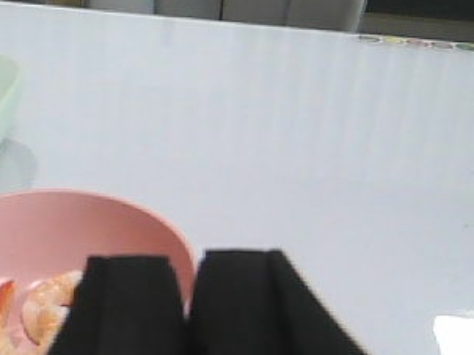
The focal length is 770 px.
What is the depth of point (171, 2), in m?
1.35
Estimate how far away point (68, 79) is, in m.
0.70
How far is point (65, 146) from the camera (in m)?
0.58
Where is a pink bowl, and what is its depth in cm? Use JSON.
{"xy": [24, 236], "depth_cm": 39.0}
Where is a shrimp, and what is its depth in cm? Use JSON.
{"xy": [49, 299], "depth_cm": 37.6}
